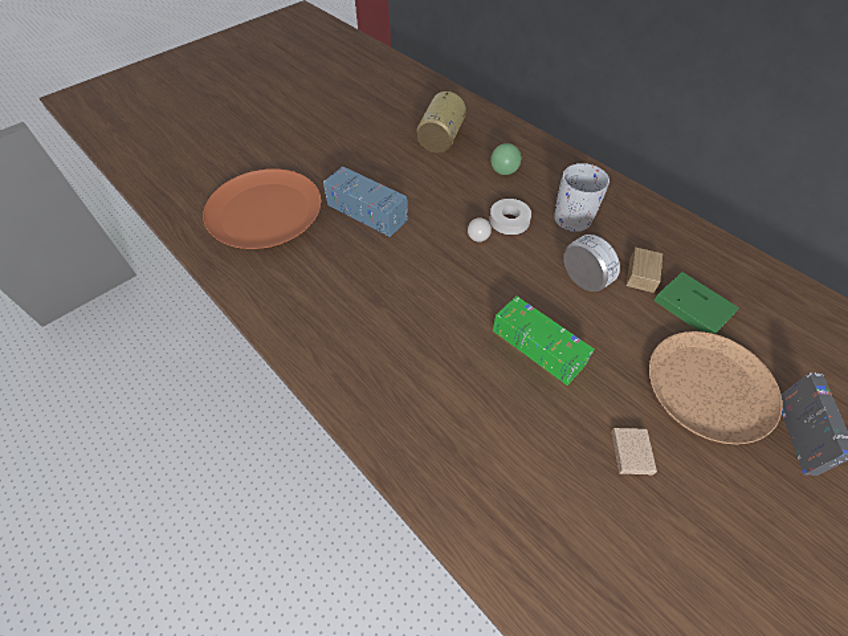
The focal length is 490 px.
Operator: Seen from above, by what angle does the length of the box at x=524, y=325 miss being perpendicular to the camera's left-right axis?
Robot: 46°
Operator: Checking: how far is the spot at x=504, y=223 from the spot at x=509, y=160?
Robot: 0.141 meters
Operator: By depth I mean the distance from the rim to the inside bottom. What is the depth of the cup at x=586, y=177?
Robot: 0.085 meters
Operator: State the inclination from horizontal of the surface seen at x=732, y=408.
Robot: 0°
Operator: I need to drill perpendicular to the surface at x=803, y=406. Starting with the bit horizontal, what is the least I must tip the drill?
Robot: 0°
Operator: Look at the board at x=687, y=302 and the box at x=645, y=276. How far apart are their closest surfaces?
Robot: 0.009 meters
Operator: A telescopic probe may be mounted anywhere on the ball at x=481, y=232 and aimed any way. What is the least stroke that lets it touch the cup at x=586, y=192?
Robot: 0.123 meters
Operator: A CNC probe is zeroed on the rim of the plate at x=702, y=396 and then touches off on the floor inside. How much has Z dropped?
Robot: 0.015 meters
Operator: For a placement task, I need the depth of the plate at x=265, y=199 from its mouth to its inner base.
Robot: 0.016 meters
